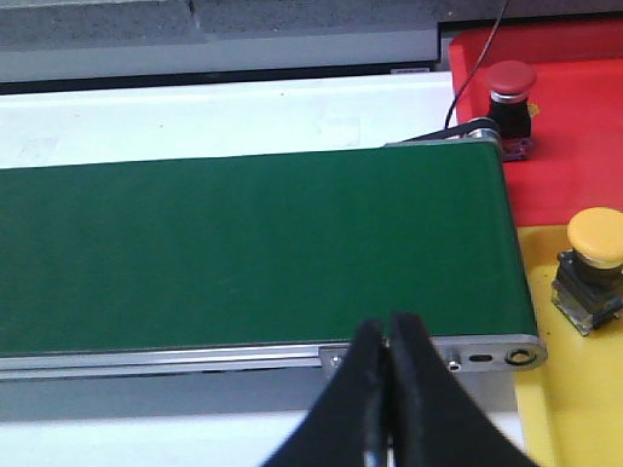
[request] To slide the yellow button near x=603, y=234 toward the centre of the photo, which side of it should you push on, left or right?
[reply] right
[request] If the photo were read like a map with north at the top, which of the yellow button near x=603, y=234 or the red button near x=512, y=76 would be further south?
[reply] the yellow button
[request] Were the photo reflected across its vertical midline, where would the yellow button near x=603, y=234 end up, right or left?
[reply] left
